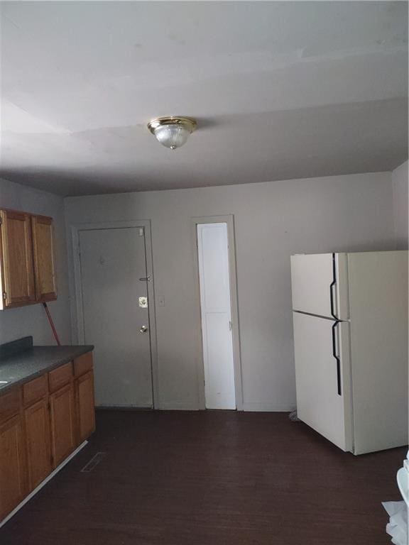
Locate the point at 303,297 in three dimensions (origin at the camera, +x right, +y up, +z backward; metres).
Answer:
(0.87, -0.22, -3.52)

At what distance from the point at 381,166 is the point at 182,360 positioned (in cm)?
268

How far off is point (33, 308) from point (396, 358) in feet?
10.2

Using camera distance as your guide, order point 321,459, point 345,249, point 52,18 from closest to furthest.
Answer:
point 52,18
point 321,459
point 345,249

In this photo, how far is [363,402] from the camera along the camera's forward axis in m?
3.06

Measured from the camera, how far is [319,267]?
10.6ft

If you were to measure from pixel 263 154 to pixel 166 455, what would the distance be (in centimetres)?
249

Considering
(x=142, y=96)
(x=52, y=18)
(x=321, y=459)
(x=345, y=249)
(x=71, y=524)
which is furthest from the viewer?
(x=345, y=249)

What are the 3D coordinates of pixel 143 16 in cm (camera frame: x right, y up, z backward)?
(-18, 76, -119)

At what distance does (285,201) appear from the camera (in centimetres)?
398

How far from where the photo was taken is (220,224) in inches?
164

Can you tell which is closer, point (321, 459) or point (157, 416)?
point (321, 459)

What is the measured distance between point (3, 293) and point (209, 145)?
1.75 m

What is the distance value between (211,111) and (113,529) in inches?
95.5

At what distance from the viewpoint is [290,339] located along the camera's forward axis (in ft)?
13.2

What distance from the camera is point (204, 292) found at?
4.22 metres

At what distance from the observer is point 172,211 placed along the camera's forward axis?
4164 millimetres

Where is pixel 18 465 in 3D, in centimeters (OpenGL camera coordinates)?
(-117, -122, -251)

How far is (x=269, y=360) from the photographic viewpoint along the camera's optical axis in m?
4.04

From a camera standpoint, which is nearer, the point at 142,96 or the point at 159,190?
the point at 142,96

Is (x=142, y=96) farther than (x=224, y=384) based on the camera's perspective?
No

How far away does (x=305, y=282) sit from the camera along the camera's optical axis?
3.46m

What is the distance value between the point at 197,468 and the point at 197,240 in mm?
2163
